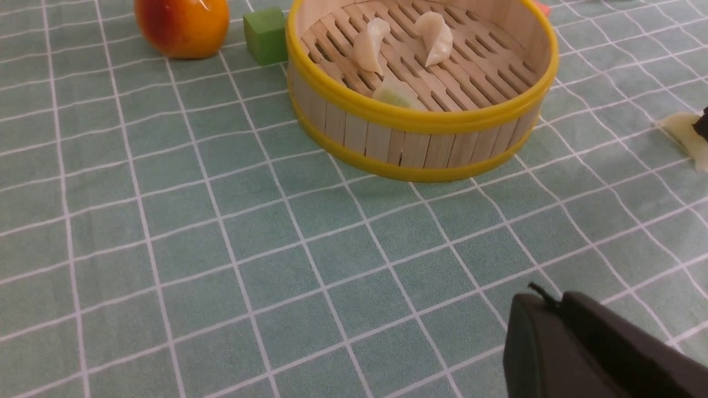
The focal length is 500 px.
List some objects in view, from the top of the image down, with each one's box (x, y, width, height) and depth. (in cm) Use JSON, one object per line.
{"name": "round wooden basket", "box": [286, 0, 273, 182], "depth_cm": 40.2}
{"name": "green block", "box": [243, 7, 45, 59], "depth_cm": 44.5}
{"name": "white dumpling", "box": [414, 11, 39, 56], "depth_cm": 43.5}
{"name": "white dumpling", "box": [353, 18, 38, 57], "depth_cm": 42.4}

